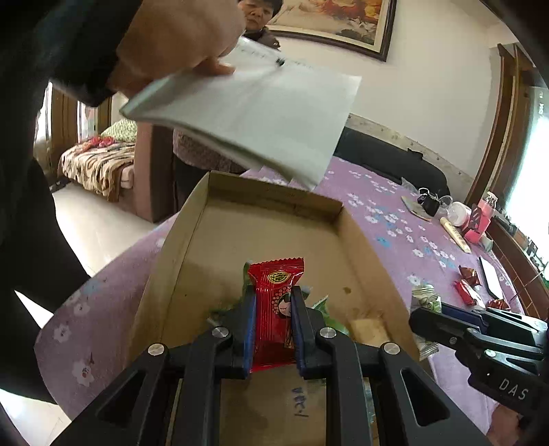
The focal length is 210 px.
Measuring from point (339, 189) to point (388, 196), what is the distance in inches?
7.62

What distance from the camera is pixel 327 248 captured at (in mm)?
262

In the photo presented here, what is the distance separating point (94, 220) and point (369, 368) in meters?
1.73

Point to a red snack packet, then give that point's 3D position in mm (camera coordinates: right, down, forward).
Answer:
[275, 302], at (2, 35, 108)

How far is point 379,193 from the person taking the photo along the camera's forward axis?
1.708ft

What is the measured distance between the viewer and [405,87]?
114.8 centimetres

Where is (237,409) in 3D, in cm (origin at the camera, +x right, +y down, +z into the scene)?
(-2.0, 10.5, 9.6)

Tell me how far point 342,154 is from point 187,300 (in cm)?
152.6

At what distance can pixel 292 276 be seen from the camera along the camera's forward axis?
4.74 inches

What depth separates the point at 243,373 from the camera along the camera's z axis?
65mm

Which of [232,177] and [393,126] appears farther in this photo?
[393,126]

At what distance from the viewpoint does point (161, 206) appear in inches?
51.04

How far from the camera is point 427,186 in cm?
129.3

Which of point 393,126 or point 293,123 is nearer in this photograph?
point 293,123

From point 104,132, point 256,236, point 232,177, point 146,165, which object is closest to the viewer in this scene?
point 256,236

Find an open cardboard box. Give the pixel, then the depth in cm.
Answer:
(192, 240), 20.5 cm

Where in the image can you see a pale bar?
(369, 329)

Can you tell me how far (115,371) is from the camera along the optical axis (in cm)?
9.0

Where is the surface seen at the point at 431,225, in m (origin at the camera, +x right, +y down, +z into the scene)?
(0.444, -0.032, 0.460)

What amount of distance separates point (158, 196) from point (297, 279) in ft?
4.52
